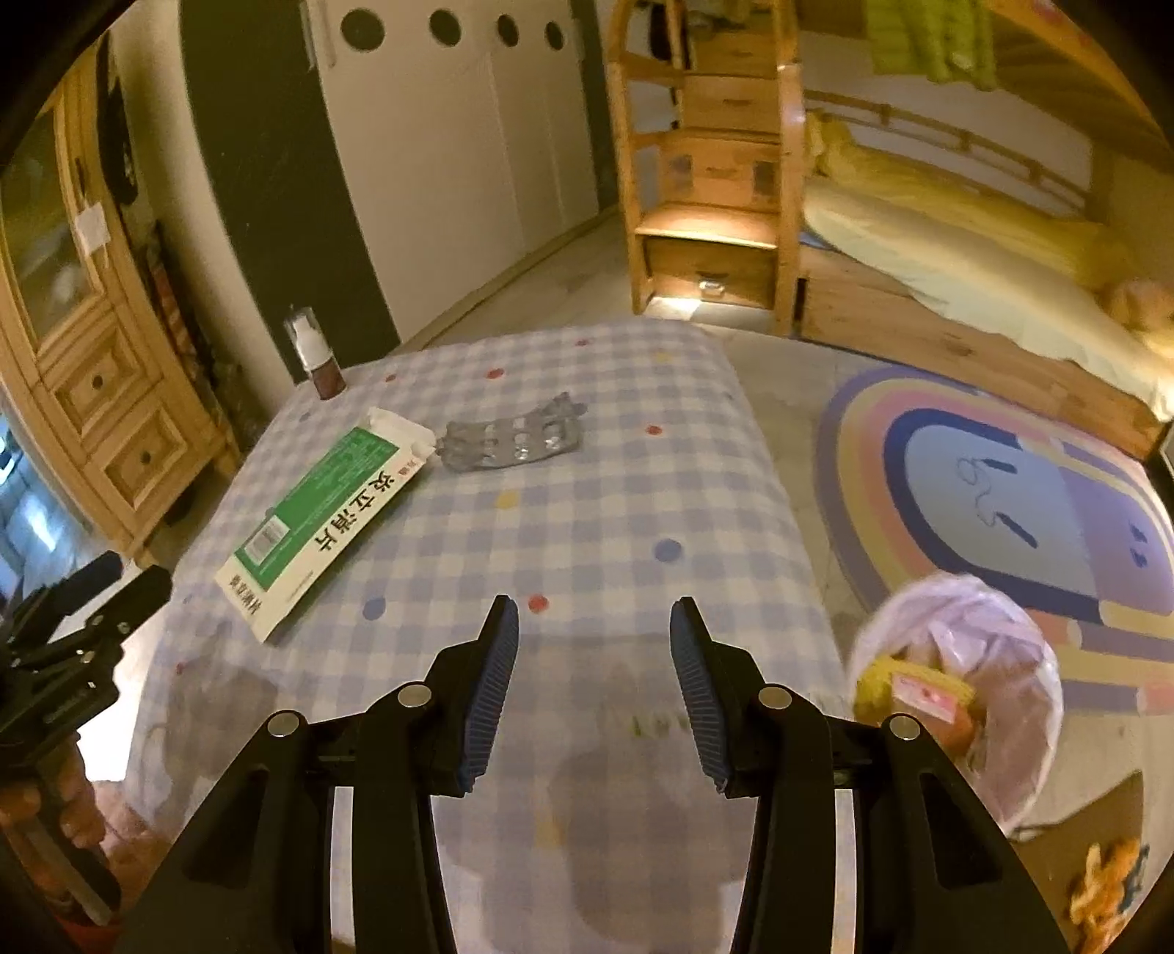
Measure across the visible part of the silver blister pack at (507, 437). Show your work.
Actual size ≈ 10.0 cm
Endpoints: (439, 456), (579, 419)
Size in pixels = √((579 − 439)² + (456 − 419)²) = 145 px
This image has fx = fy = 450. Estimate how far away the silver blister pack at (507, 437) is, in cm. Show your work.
Depth = focal length × actual size ÷ size in pixels = 450 × 10.0 ÷ 145 = 31.0 cm
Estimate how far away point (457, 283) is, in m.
1.416
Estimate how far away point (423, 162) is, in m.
1.057
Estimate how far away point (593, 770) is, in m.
0.162
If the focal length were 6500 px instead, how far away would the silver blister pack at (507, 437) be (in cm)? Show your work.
Depth = focal length × actual size ÷ size in pixels = 6500 × 10.0 ÷ 145 = 448.3 cm
